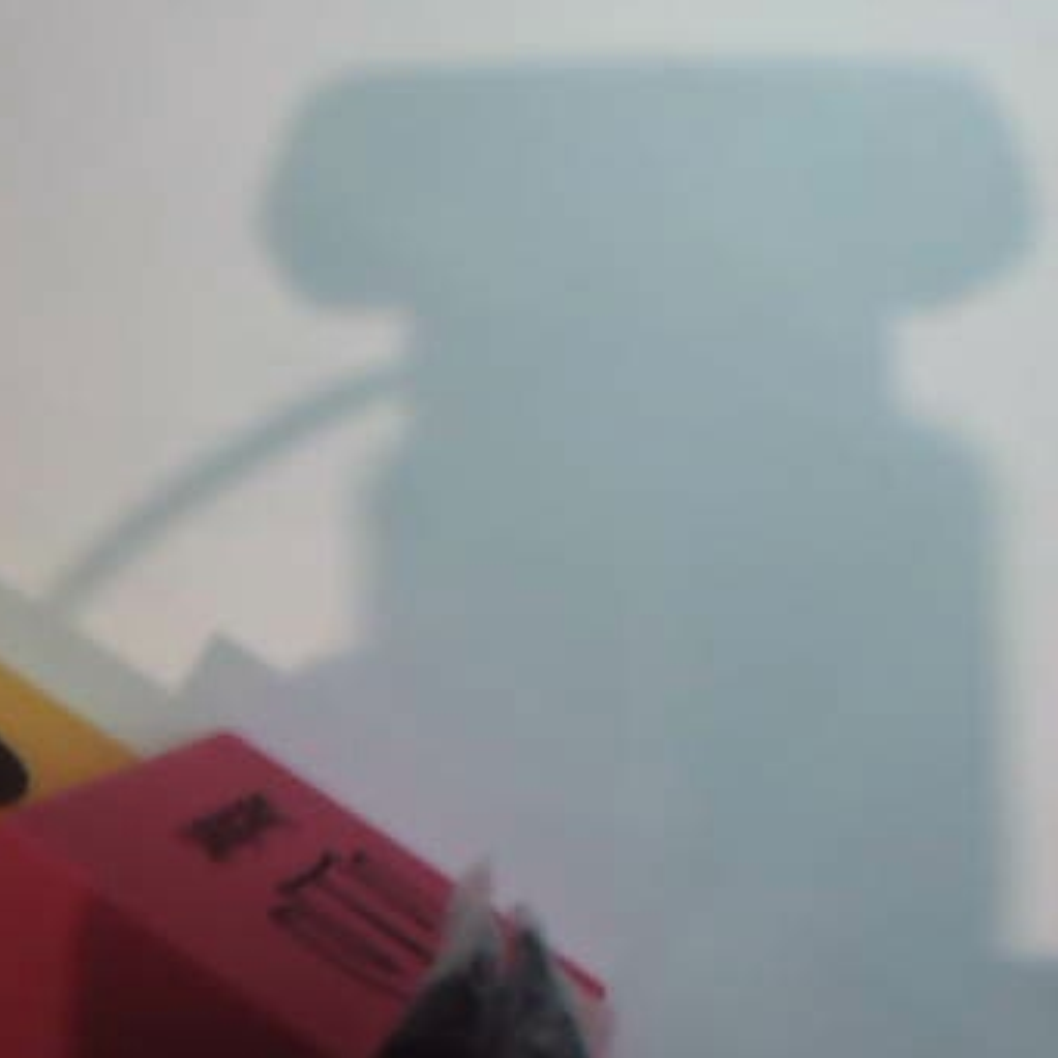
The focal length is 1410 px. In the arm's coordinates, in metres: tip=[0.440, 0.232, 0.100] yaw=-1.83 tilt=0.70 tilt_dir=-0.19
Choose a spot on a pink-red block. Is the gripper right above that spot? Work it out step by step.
Pink-red block: pixel (212, 910)
Going straight down, the gripper lands at: (588, 831)
Gap right in the image ≈ -0.026 m
Gap up in the image ≈ -0.001 m
Image right, in the arm's axes = (cos(yaw), sin(yaw)) = (cos(-1.83), sin(-1.83)) = (-0.256, -0.967)
Image up, in the arm's axes = (-sin(yaw), cos(yaw)) = (0.967, -0.256)
Move = gap right × image right + gap up × image up = -0.026 × (-0.256, -0.967) + (-0.001) × (0.967, -0.256) = (0.006, 0.025) m
Target = tip + move = (0.440, 0.232) + (0.006, 0.025) = (0.446, 0.257) m
Distance to move = √(0.006² + 0.025²) = 0.026 m
Lined up (within 0.02 m)? 0.026 ≥ 0.02, so no
